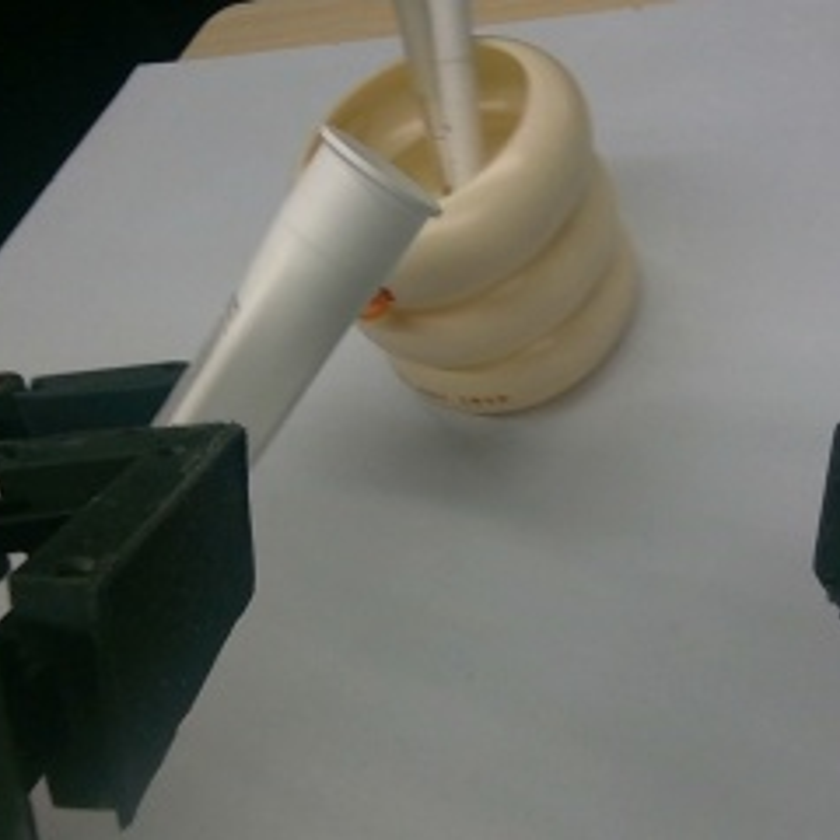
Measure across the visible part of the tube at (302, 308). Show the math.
Real span: about 2.1 cm
Endpoints: (246, 276), (343, 331)
Span in pixels = sqrt((343 - 246)^2 + (331 - 276)^2) = 112 px
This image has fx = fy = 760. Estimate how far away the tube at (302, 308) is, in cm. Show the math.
Distance from the camera = focal length * real span / span in pixels = 760 * 2.1 / 112 = 14.2 cm
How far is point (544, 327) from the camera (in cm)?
24.4
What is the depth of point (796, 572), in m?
0.219
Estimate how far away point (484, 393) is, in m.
0.266
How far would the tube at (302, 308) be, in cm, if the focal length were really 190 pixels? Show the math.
Distance from the camera = focal length * real span / span in pixels = 190 * 2.1 / 112 = 3.6 cm
